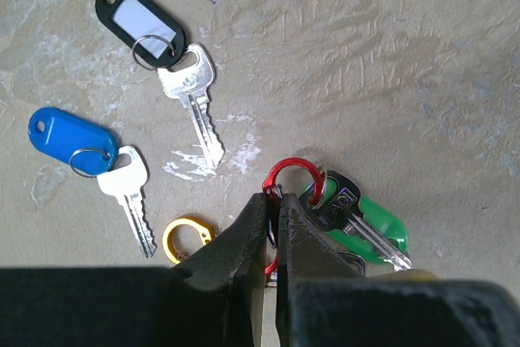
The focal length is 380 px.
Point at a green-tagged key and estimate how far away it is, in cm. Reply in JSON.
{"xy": [351, 219], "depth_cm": 15.4}
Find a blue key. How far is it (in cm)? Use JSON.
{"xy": [73, 140], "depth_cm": 17.3}
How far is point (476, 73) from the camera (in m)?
0.144
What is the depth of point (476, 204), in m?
0.149
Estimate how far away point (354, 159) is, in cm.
15.6
